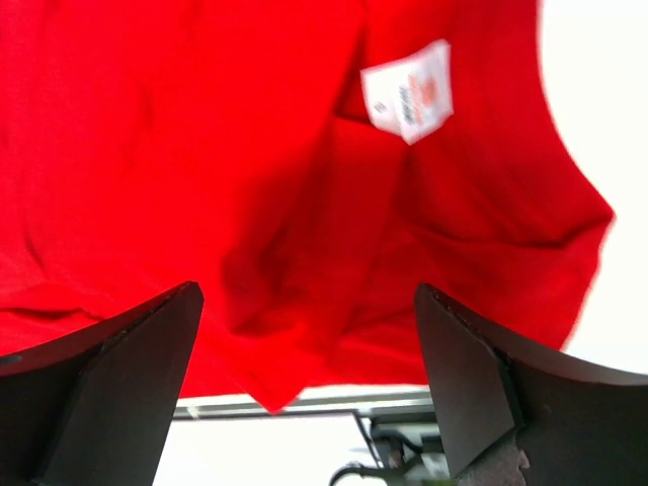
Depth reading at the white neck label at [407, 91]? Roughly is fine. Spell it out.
One hundred thirty-six millimetres.
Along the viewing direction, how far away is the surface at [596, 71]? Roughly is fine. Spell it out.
One hundred thirty millimetres.
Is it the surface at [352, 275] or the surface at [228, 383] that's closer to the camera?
The surface at [352, 275].
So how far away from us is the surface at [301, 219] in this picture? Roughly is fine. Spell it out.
One hundred seventy-seven millimetres.
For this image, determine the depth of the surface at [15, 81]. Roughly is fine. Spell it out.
One hundred forty-eight millimetres.
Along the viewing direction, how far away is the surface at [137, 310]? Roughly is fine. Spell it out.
One hundred eleven millimetres.
